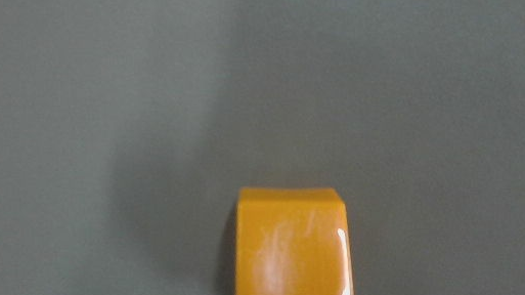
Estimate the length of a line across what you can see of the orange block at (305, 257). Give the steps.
True span: about 3.3 cm
Endpoints: (236, 257), (349, 257)
Span in the image = 349 - 236 = 113 px
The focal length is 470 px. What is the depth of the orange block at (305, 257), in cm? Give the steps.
Depth = focal length * true span / span in the image = 470 * 3.3 / 113 = 13.7 cm
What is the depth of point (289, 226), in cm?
14.1
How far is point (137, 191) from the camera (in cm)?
17.2
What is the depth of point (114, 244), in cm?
17.2
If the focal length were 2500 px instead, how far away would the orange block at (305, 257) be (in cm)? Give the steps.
Depth = focal length * true span / span in the image = 2500 * 3.3 / 113 = 73.0 cm
